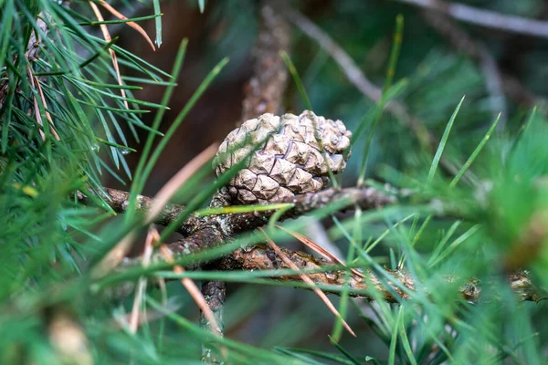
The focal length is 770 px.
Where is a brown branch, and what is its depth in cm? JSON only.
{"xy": [368, 85], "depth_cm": 45.9}
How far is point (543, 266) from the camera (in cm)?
17.7
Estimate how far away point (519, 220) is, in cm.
17.6
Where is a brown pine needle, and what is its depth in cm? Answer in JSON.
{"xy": [307, 281], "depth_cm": 22.5}
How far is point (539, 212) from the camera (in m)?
0.175
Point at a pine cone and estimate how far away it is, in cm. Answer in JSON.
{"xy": [282, 156], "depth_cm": 24.7}
